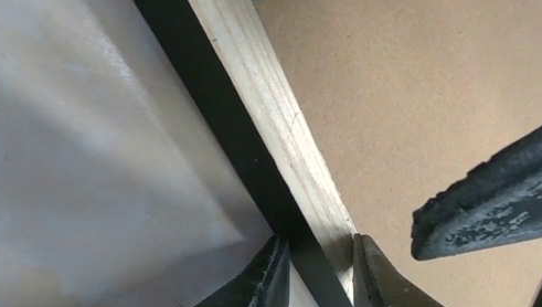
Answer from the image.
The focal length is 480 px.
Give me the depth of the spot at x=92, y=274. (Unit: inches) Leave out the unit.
4.5

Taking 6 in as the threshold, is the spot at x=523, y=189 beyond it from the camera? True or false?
false

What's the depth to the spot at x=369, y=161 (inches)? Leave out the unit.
6.7

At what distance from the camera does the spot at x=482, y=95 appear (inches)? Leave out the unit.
8.7

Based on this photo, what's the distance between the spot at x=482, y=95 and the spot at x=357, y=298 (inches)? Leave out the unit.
5.4

